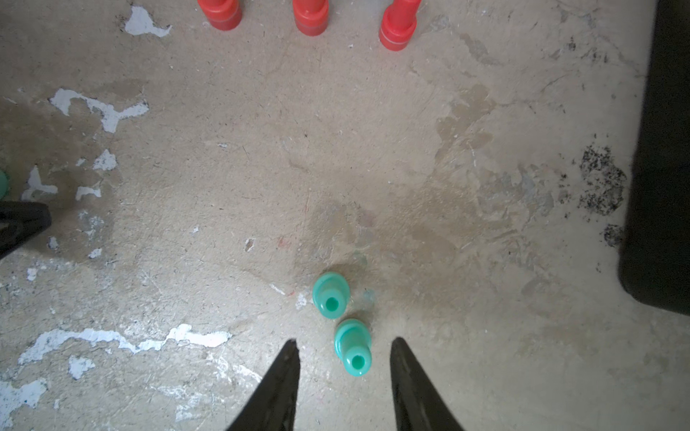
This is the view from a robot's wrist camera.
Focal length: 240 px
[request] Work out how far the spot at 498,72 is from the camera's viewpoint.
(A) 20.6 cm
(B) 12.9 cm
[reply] (A) 20.6 cm
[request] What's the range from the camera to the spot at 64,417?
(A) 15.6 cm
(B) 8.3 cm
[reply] (A) 15.6 cm
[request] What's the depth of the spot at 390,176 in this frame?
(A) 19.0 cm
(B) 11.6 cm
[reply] (A) 19.0 cm
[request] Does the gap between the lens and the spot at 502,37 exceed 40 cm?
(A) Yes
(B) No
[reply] (B) No
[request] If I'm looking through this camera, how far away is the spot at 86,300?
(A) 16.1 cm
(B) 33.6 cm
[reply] (A) 16.1 cm
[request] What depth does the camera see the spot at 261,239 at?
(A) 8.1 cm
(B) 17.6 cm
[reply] (B) 17.6 cm
